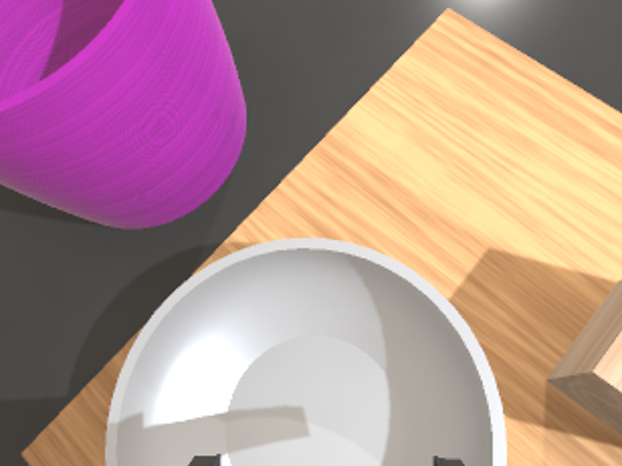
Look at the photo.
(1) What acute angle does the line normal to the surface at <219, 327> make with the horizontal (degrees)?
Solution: 51°
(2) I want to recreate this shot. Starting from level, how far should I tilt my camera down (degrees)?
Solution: 68°
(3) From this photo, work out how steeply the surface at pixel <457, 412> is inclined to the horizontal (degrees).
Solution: 44°
